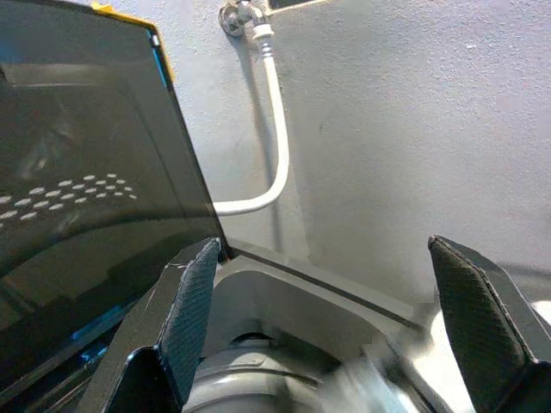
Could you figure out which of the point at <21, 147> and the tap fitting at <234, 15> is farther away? the tap fitting at <234, 15>
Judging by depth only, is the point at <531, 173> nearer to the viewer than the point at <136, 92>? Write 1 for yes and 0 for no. 0
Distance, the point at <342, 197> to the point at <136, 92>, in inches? 19.1 inches
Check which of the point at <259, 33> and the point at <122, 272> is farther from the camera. the point at <259, 33>
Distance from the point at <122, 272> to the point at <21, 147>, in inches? 5.5 inches
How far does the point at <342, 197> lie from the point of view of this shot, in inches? 28.1 inches
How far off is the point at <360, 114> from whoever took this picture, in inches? 24.8 inches
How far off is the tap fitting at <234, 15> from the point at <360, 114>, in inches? 10.8 inches
